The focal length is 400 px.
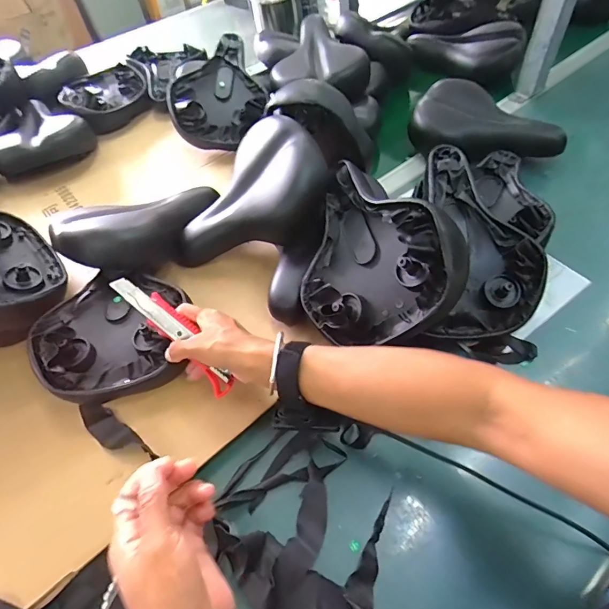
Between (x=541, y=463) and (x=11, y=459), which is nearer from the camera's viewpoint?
(x=541, y=463)

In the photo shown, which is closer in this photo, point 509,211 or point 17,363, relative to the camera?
point 17,363

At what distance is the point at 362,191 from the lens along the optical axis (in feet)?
1.554

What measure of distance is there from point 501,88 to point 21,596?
45.46 inches

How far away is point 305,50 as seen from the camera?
0.797 m

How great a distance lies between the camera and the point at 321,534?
39.1 centimetres

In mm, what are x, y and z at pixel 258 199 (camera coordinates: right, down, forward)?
(-59, -137, 517)

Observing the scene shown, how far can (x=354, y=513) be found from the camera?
1.320 feet

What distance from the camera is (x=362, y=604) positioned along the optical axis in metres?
0.354

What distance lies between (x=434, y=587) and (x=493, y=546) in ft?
0.516

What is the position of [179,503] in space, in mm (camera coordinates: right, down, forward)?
(-98, 155, 310)

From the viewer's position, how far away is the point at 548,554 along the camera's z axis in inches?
15.20

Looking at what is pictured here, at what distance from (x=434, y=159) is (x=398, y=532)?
0.508 metres

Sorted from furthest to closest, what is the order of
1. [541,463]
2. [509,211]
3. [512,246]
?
[509,211] → [512,246] → [541,463]

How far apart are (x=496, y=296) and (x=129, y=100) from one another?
2.775 feet

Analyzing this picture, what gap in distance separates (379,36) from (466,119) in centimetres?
29.3

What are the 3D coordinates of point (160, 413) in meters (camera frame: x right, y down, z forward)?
(-0.169, 0.127, 0.465)

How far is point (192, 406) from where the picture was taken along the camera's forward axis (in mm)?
467

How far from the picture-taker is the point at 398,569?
1.751 feet

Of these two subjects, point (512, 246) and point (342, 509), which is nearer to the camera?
point (342, 509)

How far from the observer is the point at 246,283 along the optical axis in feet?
1.939

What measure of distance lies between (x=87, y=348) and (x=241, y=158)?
33.1cm

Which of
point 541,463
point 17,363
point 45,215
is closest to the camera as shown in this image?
point 541,463
